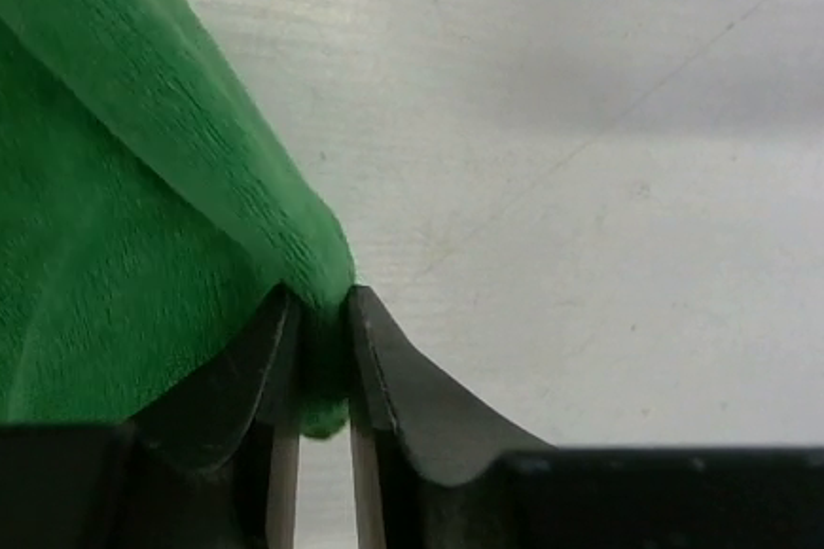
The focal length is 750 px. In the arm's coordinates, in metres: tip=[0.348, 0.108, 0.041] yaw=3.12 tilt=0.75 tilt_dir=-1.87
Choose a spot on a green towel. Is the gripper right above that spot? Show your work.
Green towel: at (6, 197)
Where the gripper would land: (324, 303)
Gap right in the image ≈ -0.061 m
Gap up in the image ≈ 0.021 m
Image right, in the arm's axes = (cos(yaw), sin(yaw)) = (cos(3.12), sin(3.12)) = (-1.000, 0.022)
Image up, in the arm's axes = (-sin(yaw), cos(yaw)) = (-0.022, -1.000)
Move = gap right · image right + gap up · image up = -0.061 · (-1.000, 0.022) + 0.021 · (-0.022, -1.000) = (0.061, -0.022) m
Goal = tip + move = (0.348, 0.108) + (0.061, -0.022) = (0.409, 0.086) m
Length of the move = √(0.061² + (-0.022)²) = 0.065 m
Lined up (within 0.02 m)? 0.065 ≥ 0.02, so no
